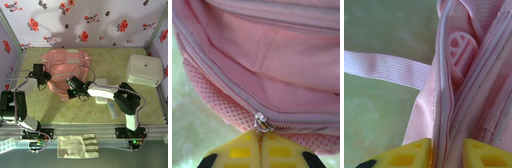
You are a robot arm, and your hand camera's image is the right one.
- How much reach is still needed along the approach axis to get level with the pink strap at pixel (374, 66)? Round it. Reply in plain English.
- The pink strap at pixel (374, 66): 5 cm.
- The pink strap at pixel (374, 66), relative to the gripper: left side or right side? Reply in plain English.
- Left, that's it.
- Please report the up or down distance, in the wrist camera image, between the gripper's pointing line and the pink strap at pixel (374, 66). Round it. Reply in plain English.
- Should be 3 cm up.
